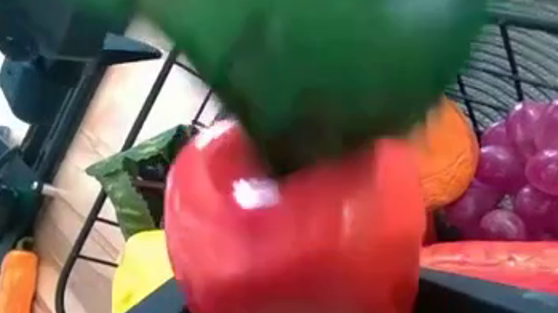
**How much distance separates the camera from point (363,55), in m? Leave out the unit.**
0.066

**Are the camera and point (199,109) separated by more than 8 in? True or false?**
True

